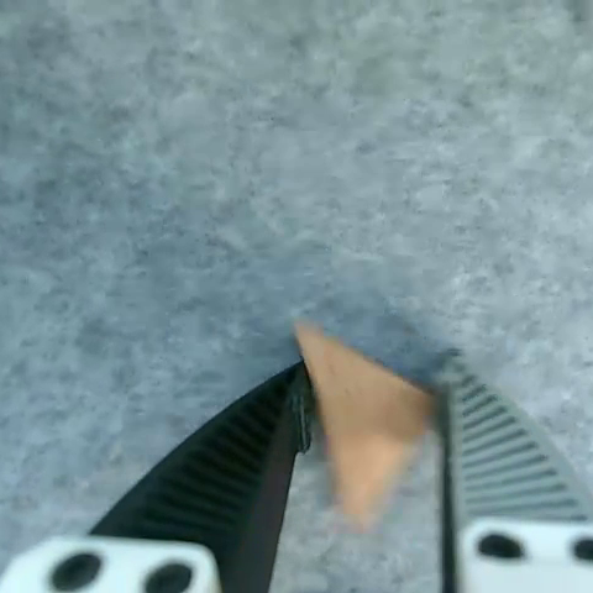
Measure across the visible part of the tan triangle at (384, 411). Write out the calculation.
Real span ≈ 2.5 cm
Opposite edges: (323, 427), (434, 399)
Apparent span = sqrt((434 - 323)^2 + (427 - 399)^2) = 114 px
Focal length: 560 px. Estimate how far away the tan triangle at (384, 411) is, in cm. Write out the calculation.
Depth = focal length * real span / apparent span = 560 * 2.5 / 114 = 12.3 cm
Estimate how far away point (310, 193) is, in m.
0.117
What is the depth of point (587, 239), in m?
0.121
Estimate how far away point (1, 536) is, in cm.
12.4
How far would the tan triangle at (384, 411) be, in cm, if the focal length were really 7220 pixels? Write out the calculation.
Depth = focal length * real span / apparent span = 7220 * 2.5 / 114 = 158.3 cm
